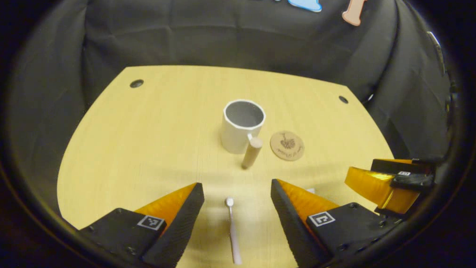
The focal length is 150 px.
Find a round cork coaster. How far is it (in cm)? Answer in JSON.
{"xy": [287, 145], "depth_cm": 34.9}
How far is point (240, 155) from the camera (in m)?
0.33
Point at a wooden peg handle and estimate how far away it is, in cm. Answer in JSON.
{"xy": [255, 143], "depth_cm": 23.3}
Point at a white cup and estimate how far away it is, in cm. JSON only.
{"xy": [243, 112], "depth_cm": 33.2}
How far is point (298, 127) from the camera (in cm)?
39.9
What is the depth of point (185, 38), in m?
0.57
